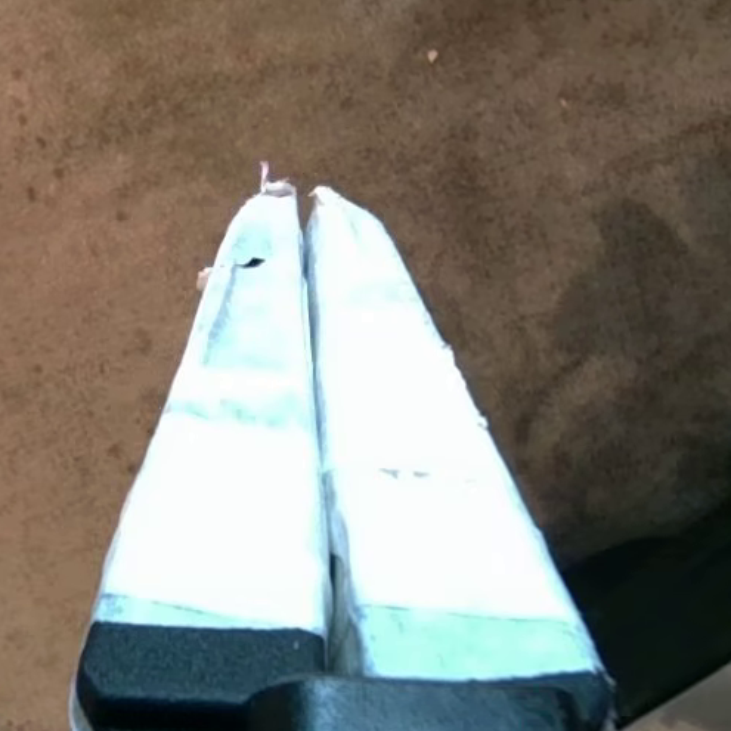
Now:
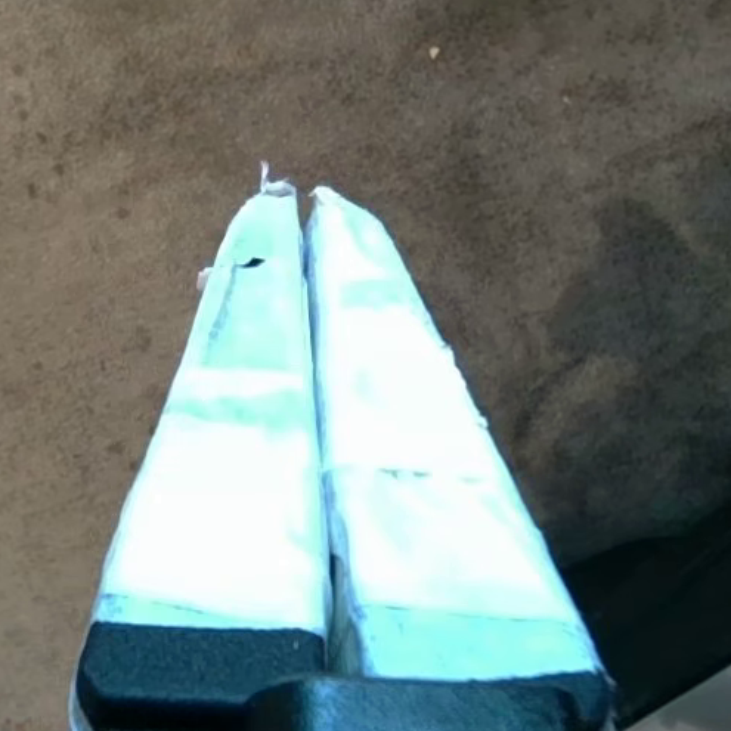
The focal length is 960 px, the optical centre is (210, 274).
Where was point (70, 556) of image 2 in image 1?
[69, 558]
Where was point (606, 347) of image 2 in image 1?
[604, 349]
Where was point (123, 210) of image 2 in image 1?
[122, 213]
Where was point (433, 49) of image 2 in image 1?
[431, 52]
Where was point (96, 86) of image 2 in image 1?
[96, 90]
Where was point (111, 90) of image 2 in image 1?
[110, 94]
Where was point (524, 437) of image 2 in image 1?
[524, 440]
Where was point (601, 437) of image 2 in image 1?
[600, 439]
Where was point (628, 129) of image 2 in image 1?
[626, 131]
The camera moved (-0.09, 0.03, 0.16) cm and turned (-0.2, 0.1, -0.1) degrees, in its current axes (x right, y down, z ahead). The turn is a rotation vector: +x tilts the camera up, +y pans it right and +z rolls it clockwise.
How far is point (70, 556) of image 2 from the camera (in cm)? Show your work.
Match in image 1: (69, 558)
Lens distortion: small
Without the rotation = (69, 558) rotated by (0.2, -0.1, 0.1) degrees = (67, 554)
Disparity in x = 67 - 70 = -3 px, too small to triangulate
Depth: about 60.7 cm
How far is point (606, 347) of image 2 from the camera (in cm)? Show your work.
Match in image 1: (604, 349)
Lens distortion: small
Without the rotation = (604, 349) rotated by (0.2, -0.1, 0.1) degrees = (602, 346)
Disparity in x = 602 - 606 = -4 px, too small to triangulate
Depth: about 57.8 cm
